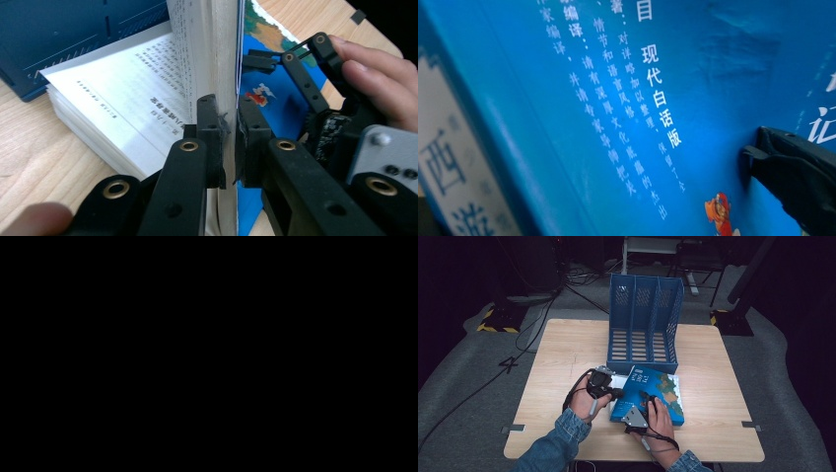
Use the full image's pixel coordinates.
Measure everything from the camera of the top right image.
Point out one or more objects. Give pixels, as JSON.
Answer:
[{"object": "blue cover", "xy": [615, 99]}]

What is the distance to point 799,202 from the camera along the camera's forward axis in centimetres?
7.2
